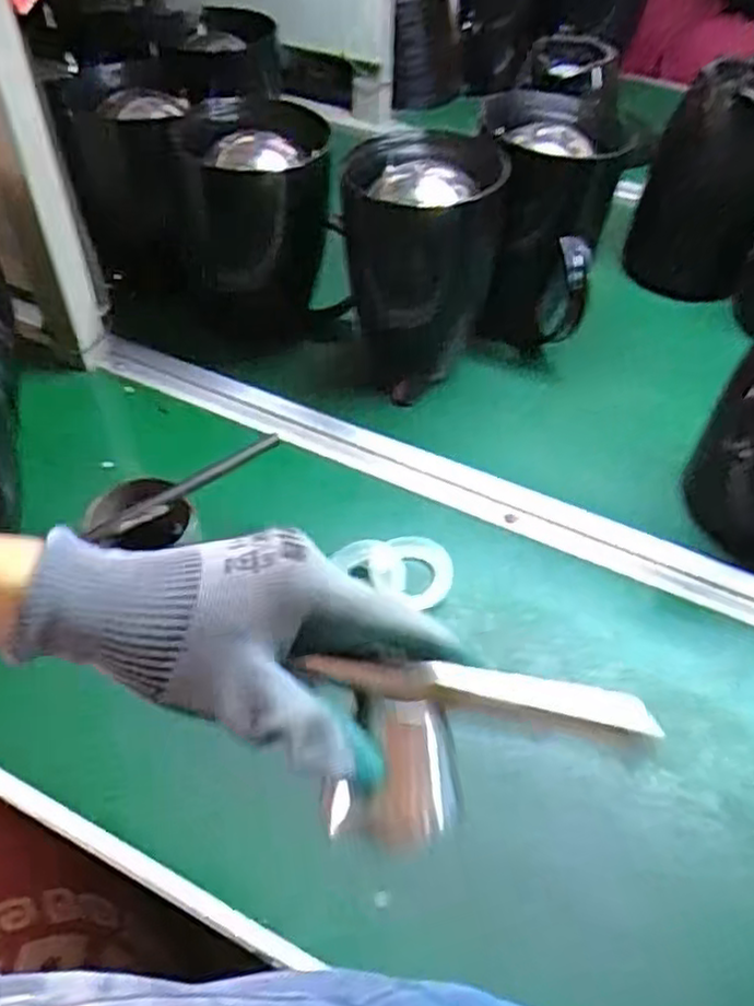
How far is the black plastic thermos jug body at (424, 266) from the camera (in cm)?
68.5
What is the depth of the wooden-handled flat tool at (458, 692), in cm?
33.0
